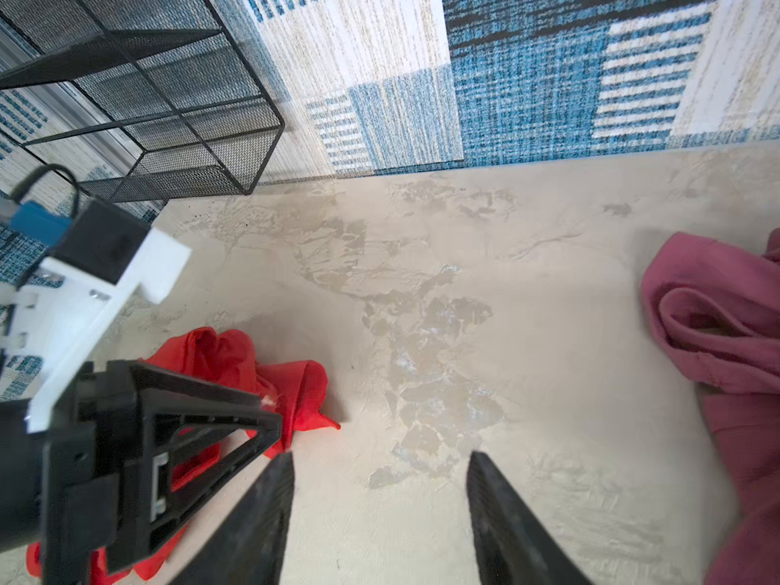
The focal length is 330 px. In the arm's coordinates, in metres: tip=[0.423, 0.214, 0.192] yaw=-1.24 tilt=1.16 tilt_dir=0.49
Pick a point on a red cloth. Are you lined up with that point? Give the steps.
Red cloth: at (750, 320)
Spot straight below the gripper: (463, 526)
Gap right in the image ≈ 0.192 m
Gap up in the image ≈ 0.088 m
Image right, in the arm's axes = (cos(yaw), sin(yaw)) = (cos(-1.24), sin(-1.24)) = (0.325, -0.946)
Image up, in the arm's axes = (-sin(yaw), cos(yaw)) = (0.946, 0.325)
Move = gap right × image right + gap up × image up = 0.192 × (0.325, -0.946) + 0.088 × (0.946, 0.325) = (0.146, -0.153) m
Goal = tip + move = (0.423, 0.214) + (0.146, -0.153) = (0.569, 0.061) m
Distance to move = √(0.146² + (-0.153)²) = 0.211 m
Lined up (within 0.02 m)? 0.211 ≥ 0.02, so no
